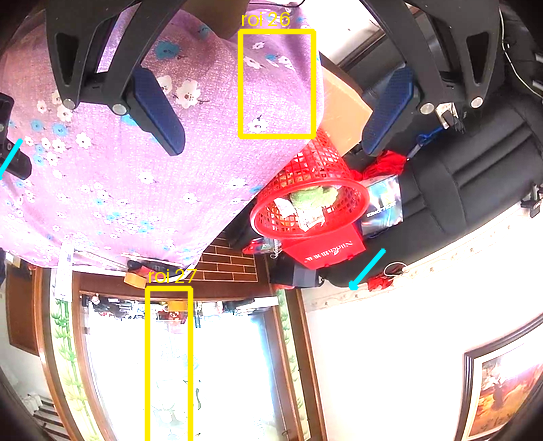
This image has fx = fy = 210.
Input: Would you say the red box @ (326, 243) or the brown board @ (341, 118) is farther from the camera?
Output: the red box
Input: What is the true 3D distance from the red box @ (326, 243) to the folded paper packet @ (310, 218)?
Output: 58 centimeters
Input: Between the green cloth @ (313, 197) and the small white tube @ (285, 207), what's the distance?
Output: 9 centimeters
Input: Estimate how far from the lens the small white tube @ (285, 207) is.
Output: 41 centimeters
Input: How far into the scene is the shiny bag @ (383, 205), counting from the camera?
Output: 87 centimeters
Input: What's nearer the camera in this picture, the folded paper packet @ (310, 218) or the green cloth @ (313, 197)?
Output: the green cloth
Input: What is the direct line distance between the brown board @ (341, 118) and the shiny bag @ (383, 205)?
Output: 63 centimeters
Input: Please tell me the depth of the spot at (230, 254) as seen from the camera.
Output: 125 centimeters
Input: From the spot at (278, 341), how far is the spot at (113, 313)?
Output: 103 centimeters
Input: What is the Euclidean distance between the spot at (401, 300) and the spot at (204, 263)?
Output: 126 centimeters
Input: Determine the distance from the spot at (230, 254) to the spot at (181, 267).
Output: 64 centimeters
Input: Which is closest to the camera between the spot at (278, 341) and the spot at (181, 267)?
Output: the spot at (181, 267)
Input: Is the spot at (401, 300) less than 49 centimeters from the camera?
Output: no
